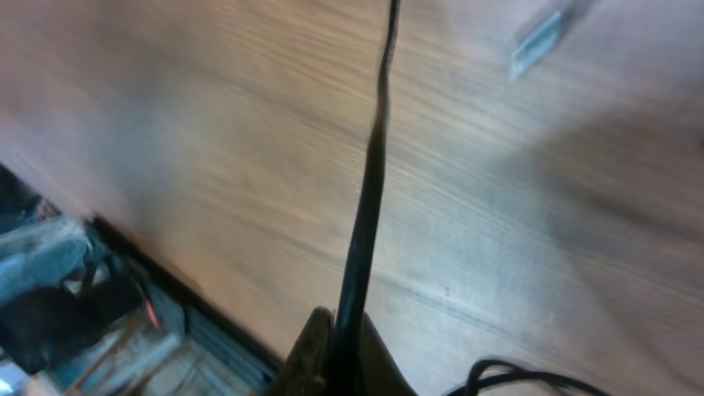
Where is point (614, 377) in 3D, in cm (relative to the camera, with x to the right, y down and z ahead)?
(16.4, 11.2, 21.8)

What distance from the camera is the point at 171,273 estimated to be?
48.5 cm

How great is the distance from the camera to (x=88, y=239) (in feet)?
1.80

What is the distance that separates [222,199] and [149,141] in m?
0.12

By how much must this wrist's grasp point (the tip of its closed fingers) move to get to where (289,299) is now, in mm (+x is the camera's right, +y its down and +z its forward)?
(-60, 71, 270)

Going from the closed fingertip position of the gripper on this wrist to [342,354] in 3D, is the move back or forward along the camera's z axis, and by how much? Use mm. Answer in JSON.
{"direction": "back", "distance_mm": 26}

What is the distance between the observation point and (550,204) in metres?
0.20

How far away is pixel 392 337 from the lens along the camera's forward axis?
307 mm

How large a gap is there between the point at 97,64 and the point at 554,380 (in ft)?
1.77

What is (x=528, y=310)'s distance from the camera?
23.3cm

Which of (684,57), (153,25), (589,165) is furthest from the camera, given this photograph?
(153,25)

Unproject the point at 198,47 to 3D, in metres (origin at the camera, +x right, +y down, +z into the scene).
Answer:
(-0.133, -0.131, 0.314)

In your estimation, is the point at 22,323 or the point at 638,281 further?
the point at 22,323

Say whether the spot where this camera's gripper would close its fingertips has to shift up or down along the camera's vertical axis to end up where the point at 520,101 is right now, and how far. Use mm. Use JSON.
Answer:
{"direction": "up", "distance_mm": 87}

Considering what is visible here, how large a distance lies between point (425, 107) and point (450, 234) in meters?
0.09

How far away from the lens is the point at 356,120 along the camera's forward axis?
254 millimetres

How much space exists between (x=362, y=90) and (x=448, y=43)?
0.06 metres

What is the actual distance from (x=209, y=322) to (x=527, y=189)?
39.1cm

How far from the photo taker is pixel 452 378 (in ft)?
0.94

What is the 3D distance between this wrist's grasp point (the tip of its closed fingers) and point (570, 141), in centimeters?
16.5

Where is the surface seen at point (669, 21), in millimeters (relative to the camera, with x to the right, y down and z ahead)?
(140, -76, 155)

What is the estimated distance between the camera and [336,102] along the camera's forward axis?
25.9cm

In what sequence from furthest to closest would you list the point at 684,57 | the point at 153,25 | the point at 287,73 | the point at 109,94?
the point at 109,94
the point at 153,25
the point at 287,73
the point at 684,57

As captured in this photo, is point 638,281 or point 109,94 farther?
point 109,94

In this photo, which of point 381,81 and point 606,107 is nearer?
point 606,107

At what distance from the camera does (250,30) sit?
0.910 feet

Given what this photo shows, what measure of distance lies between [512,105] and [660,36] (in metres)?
0.07
